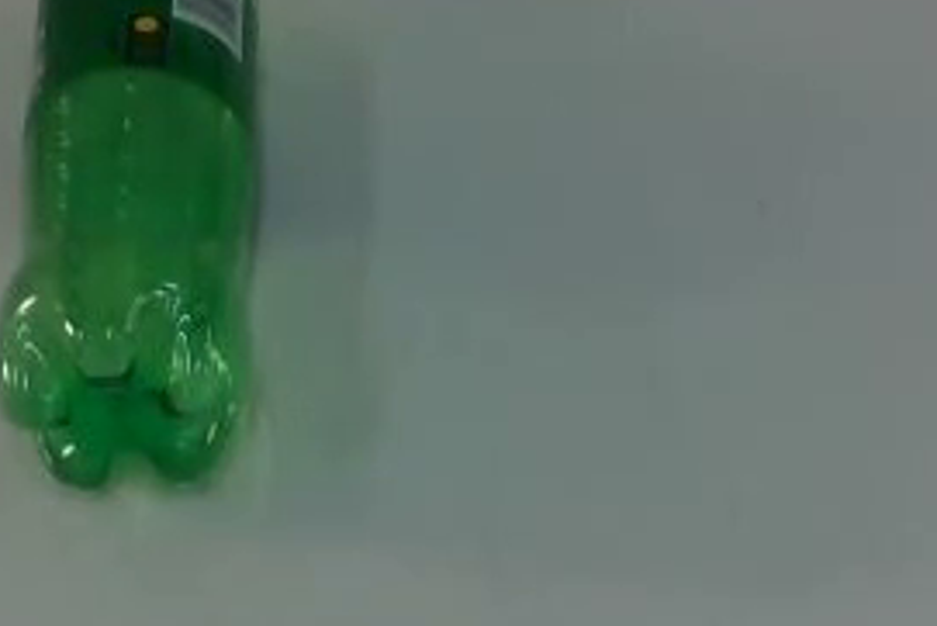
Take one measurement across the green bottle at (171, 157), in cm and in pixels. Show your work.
Real size ≈ 5.9 cm
Endpoints: (26, 149), (257, 162)
Size in the image = √((257 − 26)² + (162 − 149)²) = 231 px
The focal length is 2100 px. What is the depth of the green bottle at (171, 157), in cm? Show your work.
Depth = focal length × real size ÷ size in the image = 2100 × 5.9 ÷ 231 = 53.6 cm
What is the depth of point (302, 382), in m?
0.544
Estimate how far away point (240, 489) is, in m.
0.521
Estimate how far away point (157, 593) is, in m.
0.499
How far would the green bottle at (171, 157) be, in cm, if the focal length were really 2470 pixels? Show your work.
Depth = focal length × real size ÷ size in the image = 2470 × 5.9 ÷ 231 = 63.1 cm
